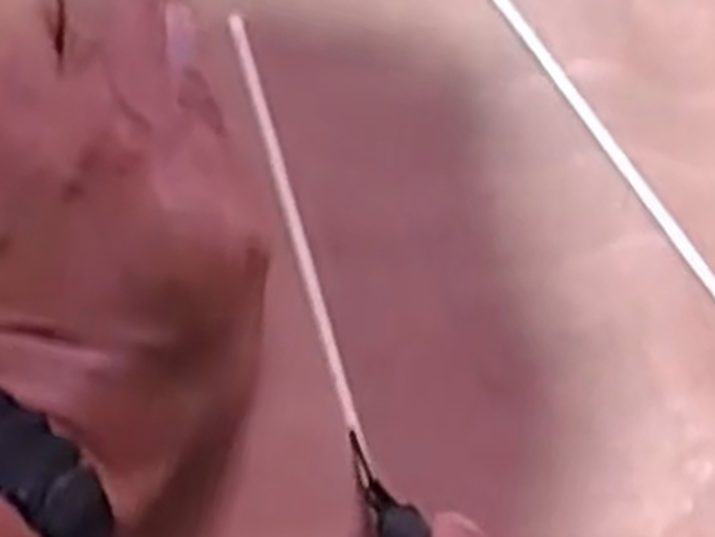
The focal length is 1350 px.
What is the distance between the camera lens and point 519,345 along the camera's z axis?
0.37m

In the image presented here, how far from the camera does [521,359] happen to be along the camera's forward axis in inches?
14.73

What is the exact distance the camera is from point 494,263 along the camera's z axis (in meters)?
0.38

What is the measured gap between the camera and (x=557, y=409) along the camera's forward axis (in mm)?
374

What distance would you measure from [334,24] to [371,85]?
0.02 meters

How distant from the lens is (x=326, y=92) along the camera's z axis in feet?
1.24

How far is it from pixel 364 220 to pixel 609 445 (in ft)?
0.30

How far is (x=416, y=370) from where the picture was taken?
0.37 meters

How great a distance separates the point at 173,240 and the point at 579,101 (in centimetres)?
12.8

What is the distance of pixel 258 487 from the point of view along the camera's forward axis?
0.35m

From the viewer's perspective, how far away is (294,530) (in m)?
0.35

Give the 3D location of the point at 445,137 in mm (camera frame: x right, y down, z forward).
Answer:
(25, -37, 377)

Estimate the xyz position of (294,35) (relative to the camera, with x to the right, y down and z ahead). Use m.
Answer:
(-0.018, -0.066, 0.381)

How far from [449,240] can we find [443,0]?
0.224 feet

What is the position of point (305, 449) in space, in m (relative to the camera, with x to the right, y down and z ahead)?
(-0.013, 0.047, 0.355)

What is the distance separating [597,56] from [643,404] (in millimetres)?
100

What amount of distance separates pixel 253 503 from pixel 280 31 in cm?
13.0

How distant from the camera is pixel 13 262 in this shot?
1.032ft
